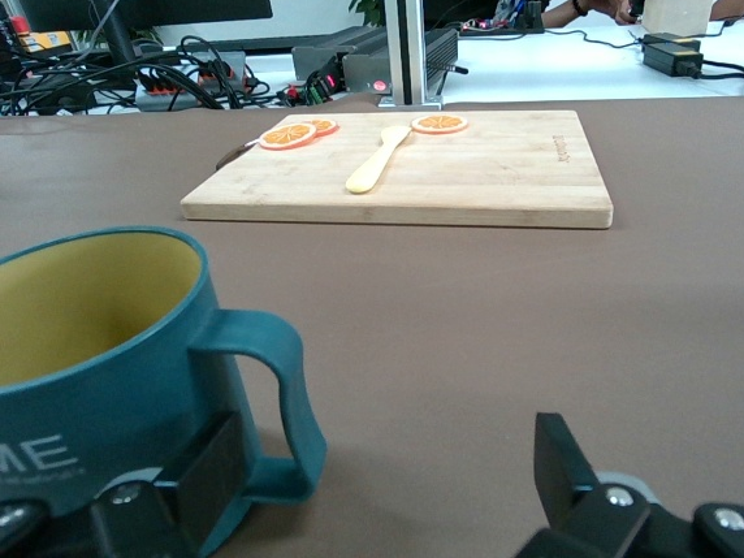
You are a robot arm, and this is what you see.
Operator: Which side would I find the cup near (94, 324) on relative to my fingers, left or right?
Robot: left
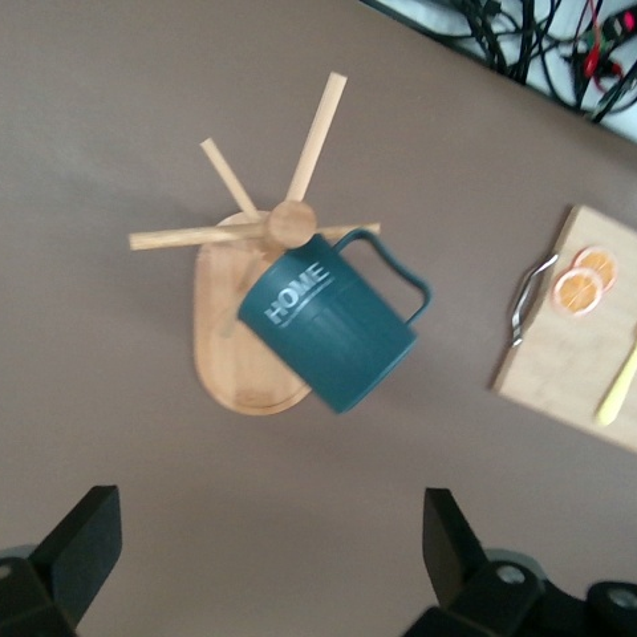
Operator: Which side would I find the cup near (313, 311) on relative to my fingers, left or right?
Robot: right
